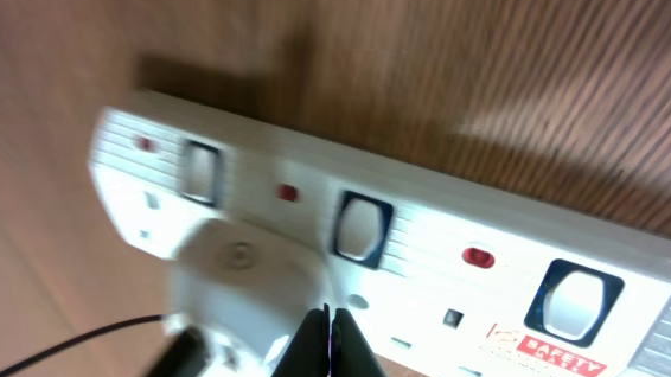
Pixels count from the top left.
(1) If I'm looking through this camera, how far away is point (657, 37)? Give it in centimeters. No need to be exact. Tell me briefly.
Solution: Along the camera's viewing axis, point (657, 37) is 7 centimetres out.
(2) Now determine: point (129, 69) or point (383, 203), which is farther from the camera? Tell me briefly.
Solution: Checking point (129, 69) against point (383, 203), the farther from the camera turns out to be point (129, 69).
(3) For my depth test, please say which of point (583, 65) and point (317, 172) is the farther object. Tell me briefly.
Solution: Measured from the camera, the farther of point (583, 65) and point (317, 172) is point (317, 172).
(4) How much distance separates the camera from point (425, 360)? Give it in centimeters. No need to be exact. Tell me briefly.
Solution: Relative to the camera, point (425, 360) sits at a depth of 13 centimetres.
